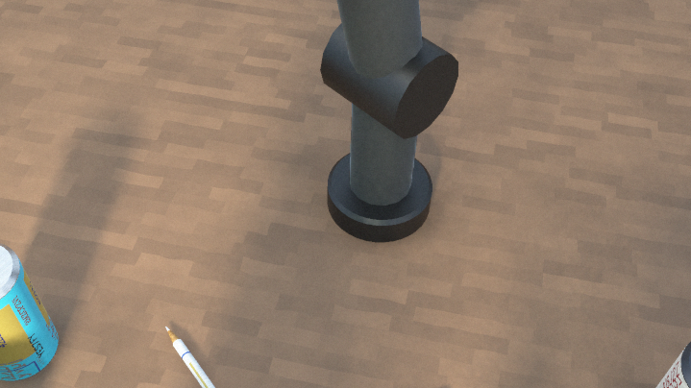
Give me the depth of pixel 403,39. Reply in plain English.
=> About 59.7 cm from the camera.
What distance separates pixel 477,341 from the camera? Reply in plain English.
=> Looks like 70.1 cm.
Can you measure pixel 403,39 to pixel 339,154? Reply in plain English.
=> Just about 27.0 cm.
